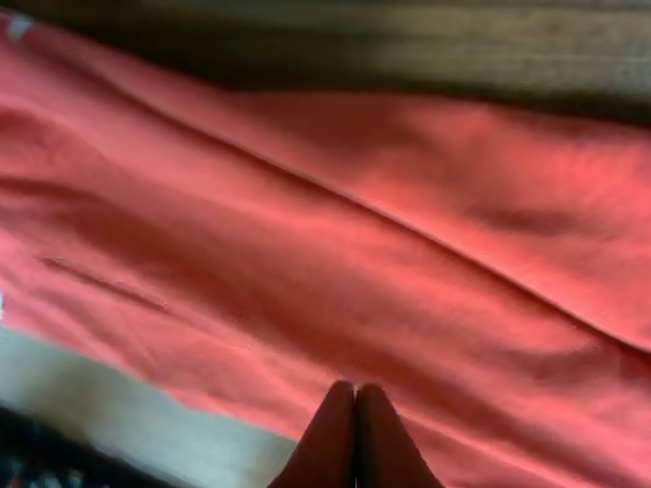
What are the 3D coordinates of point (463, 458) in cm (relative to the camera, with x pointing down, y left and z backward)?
(9.3, -6.0, -18.7)

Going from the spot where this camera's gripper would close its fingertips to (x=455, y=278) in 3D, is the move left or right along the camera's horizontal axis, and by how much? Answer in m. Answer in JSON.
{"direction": "right", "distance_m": 0.037}

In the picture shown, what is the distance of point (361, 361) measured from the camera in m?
0.18

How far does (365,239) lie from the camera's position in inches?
5.95

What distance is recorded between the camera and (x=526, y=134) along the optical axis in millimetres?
113

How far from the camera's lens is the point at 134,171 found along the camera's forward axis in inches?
7.01

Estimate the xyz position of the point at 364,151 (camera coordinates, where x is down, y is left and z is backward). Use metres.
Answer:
(-0.028, -0.012, -0.131)

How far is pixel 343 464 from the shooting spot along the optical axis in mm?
62

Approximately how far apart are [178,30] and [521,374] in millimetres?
170

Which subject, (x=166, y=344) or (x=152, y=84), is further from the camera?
(x=166, y=344)

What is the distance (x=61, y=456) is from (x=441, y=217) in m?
0.43

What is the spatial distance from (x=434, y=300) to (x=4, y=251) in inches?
9.61

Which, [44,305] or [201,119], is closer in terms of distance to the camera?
[201,119]

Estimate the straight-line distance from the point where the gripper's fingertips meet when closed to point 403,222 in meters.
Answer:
0.06

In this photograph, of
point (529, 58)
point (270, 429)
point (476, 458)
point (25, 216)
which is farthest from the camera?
point (270, 429)

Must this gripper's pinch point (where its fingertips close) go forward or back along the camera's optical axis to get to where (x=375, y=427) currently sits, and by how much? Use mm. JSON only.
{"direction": "back", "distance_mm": 24}

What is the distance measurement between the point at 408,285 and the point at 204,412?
0.573 ft

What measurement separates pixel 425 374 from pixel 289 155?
99mm

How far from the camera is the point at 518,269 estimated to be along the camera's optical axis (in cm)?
13.0

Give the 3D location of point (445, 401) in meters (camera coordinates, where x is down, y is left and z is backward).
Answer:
(0.063, -0.048, -0.173)

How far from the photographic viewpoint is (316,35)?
132 millimetres

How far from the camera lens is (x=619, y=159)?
0.10m

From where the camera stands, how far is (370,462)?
0.205 ft

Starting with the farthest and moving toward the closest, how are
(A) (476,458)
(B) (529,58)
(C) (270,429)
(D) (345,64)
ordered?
1. (C) (270,429)
2. (A) (476,458)
3. (D) (345,64)
4. (B) (529,58)

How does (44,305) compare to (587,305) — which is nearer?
(587,305)

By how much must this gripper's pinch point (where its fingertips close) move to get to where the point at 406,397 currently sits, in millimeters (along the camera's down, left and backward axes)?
(29, -27, -85)

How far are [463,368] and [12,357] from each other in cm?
36.3
